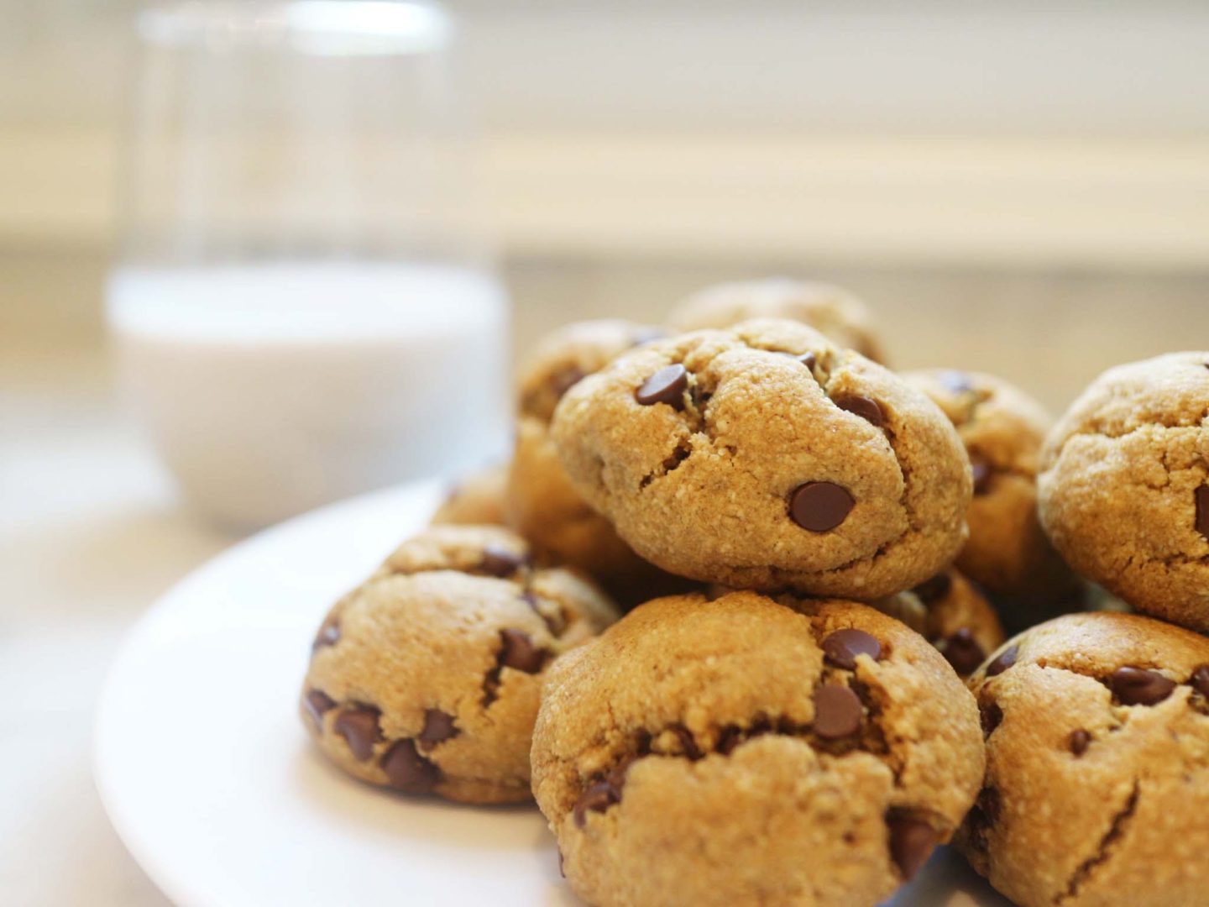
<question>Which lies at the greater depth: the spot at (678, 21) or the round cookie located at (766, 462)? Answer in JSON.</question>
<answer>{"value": "spot at (678, 21)"}</answer>
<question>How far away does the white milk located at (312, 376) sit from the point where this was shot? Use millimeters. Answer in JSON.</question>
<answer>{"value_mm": 369}</answer>
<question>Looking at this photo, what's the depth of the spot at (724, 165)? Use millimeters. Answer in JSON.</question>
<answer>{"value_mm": 483}</answer>
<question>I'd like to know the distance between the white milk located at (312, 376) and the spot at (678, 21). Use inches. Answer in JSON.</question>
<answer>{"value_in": 7.0}</answer>
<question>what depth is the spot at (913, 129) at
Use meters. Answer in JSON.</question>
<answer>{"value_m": 0.484}</answer>
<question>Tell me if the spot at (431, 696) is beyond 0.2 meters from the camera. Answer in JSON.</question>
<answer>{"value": true}</answer>
